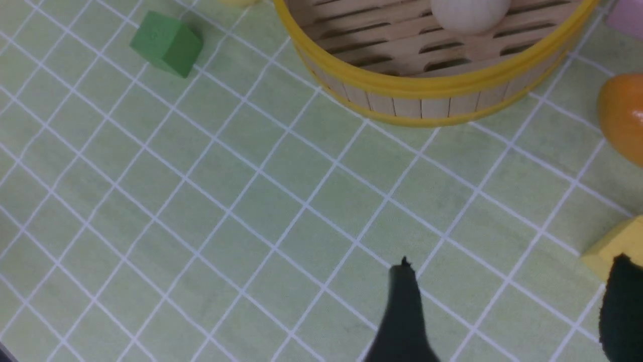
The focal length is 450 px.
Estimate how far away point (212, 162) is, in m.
0.379
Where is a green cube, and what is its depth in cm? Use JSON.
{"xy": [166, 43], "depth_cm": 36.5}
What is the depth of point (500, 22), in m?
0.306
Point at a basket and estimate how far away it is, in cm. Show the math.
Position in the image: (418, 76)
Endpoints: (436, 20), (436, 126)
Size in pixels = 126 - 20 = 106 px
Real size ~ 7.3 cm
Distance from the camera = focal length * real size / size in pixels = 450 * 7.3 / 106 = 31.0 cm
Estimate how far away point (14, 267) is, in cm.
39.9
